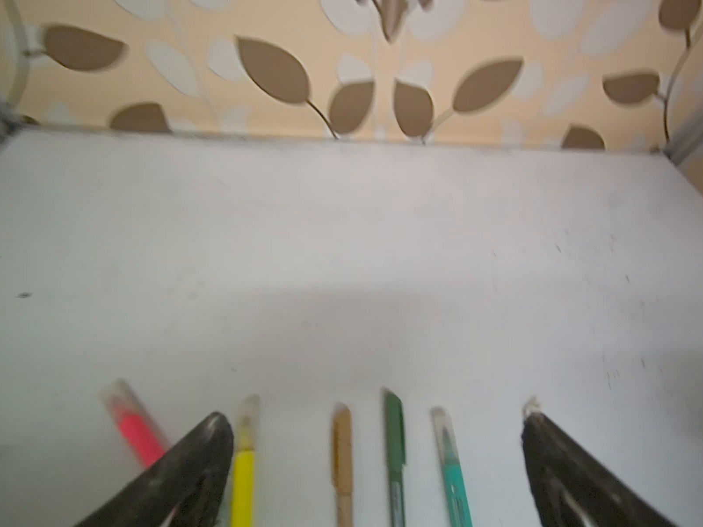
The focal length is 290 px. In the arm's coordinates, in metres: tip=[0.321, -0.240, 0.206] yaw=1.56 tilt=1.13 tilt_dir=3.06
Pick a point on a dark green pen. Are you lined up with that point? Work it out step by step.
Dark green pen: at (395, 437)
Where the gripper would land if lowered straight down: (345, 474)
Offset right in the picture ≈ 0.042 m
Offset up in the picture ≈ 0.024 m
Picture right, in the arm's axes = (cos(yaw), sin(yaw)) = (cos(1.56), sin(1.56)) = (0.011, 1.000)
Picture up, in the arm's axes = (-sin(yaw), cos(yaw)) = (-1.000, 0.011)
Move = offset right · picture right + offset up · picture up = 0.042 · (0.011, 1.000) + 0.024 · (-1.000, 0.011) = (-0.024, 0.042) m
Target = tip + move = (0.321, -0.240) + (-0.024, 0.042) = (0.297, -0.198) m
Length of the move = √((-0.024)² + 0.042²) = 0.048 m
Lined up (within 0.02 m)? 0.048 ≥ 0.02, so no
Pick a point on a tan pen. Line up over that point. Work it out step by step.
Tan pen: at (343, 456)
Where the gripper would land if lowered straight down: (345, 474)
Offset right in the picture ≈ -0.003 m
Offset up in the picture ≈ 0.011 m
Picture right, in the arm's axes = (cos(yaw), sin(yaw)) = (cos(1.56), sin(1.56)) = (0.011, 1.000)
Picture up, in the arm's axes = (-sin(yaw), cos(yaw)) = (-1.000, 0.011)
Move = offset right · picture right + offset up · picture up = -0.003 · (0.011, 1.000) + 0.011 · (-1.000, 0.011) = (-0.011, -0.003) m
Target = tip + move = (0.321, -0.240) + (-0.011, -0.003) = (0.310, -0.243) m
Length of the move = √((-0.011)² + (-0.003)²) = 0.011 m
Lined up before moving (within 0.02 m)? 0.011 < 0.02, so yes
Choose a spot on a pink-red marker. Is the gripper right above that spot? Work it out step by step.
Pink-red marker: at (137, 431)
Where the gripper would land if lowered straight down: (345, 474)
Offset right in the picture ≈ -0.177 m
Offset up in the picture ≈ 0.029 m
Picture right, in the arm's axes = (cos(yaw), sin(yaw)) = (cos(1.56), sin(1.56)) = (0.011, 1.000)
Picture up, in the arm's axes = (-sin(yaw), cos(yaw)) = (-1.000, 0.011)
Move = offset right · picture right + offset up · picture up = -0.177 · (0.011, 1.000) + 0.029 · (-1.000, 0.011) = (-0.031, -0.177) m
Target = tip + move = (0.321, -0.240) + (-0.031, -0.177) = (0.290, -0.417) m
Length of the move = √((-0.031)² + (-0.177)²) = 0.180 m
Lined up (within 0.02 m)? 0.180 ≥ 0.02, so no
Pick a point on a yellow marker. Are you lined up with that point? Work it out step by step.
Yellow marker: at (243, 474)
Where the gripper would land if lowered straight down: (345, 474)
Offset right in the picture ≈ -0.082 m
Offset up in the picture ≈ 0.000 m
Picture right, in the arm's axes = (cos(yaw), sin(yaw)) = (cos(1.56), sin(1.56)) = (0.011, 1.000)
Picture up, in the arm's axes = (-sin(yaw), cos(yaw)) = (-1.000, 0.011)
Move = offset right · picture right + offset up · picture up = -0.082 · (0.011, 1.000) + 0.000 · (-1.000, 0.011) = (-0.001, -0.082) m
Target = tip + move = (0.321, -0.240) + (-0.001, -0.082) = (0.320, -0.322) m
Length of the move = √((-0.001)² + (-0.082)²) = 0.082 m
Lined up (within 0.02 m)? 0.082 ≥ 0.02, so no
